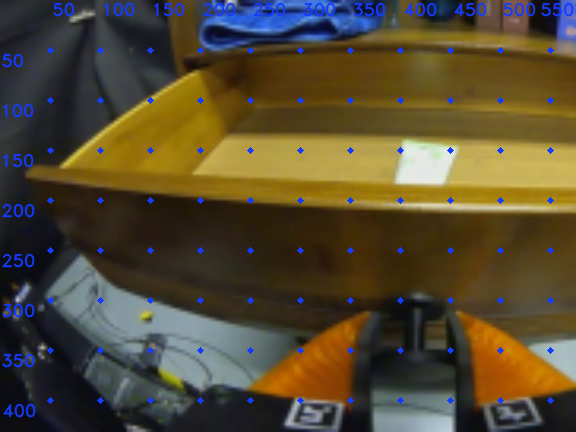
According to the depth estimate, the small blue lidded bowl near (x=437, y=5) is 14.9 in from the camera.
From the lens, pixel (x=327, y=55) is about 15.4 in away.
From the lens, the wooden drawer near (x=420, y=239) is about 4.5 in away.
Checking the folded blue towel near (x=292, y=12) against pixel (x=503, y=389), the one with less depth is pixel (x=503, y=389).
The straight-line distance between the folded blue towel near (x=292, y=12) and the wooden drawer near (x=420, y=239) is 12.1 in.
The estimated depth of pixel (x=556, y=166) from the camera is 10.0 in.
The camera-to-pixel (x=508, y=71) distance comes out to 12.3 in.
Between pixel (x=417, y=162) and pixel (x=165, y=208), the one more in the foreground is pixel (x=165, y=208).
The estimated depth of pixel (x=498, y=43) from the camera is 9.1 in.
